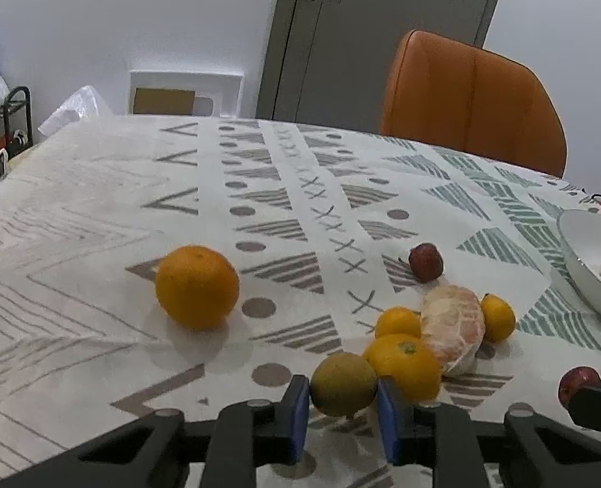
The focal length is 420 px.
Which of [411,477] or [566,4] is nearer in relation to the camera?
[411,477]

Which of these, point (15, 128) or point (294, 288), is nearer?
point (294, 288)

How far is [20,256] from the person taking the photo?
221mm

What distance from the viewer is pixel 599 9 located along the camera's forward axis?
918 millimetres

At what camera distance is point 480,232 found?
1.084 ft

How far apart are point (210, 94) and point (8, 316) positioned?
1542 mm

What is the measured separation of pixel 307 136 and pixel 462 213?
203mm

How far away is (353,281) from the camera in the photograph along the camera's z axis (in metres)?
0.25

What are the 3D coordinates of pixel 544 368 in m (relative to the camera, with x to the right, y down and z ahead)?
(0.148, 0.074, 0.216)

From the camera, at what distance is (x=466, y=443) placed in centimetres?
7.6

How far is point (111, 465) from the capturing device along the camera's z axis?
0.07 m

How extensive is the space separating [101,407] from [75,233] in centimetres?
13.8

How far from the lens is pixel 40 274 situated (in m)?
0.21

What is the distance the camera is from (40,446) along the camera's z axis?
0.429ft

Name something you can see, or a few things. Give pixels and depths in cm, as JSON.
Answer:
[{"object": "patterned tablecloth", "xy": [69, 248], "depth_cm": 23.4}, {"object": "greenish-brown fruit", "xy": [343, 382], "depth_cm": 13.6}, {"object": "orange", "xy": [402, 365], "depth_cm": 16.7}]

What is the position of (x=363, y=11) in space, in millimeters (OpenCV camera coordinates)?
(223, -934, 1477)

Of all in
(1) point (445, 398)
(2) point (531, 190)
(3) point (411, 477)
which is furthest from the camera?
(2) point (531, 190)

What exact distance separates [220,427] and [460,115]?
2.727 feet
